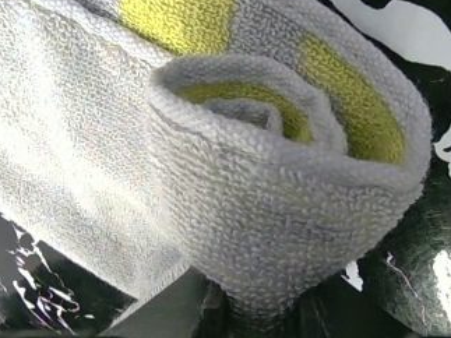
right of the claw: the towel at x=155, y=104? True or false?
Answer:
false
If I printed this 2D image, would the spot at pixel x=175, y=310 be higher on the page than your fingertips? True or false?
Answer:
false
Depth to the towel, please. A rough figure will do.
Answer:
~4 in
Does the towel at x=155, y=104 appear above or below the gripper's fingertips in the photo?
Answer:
above
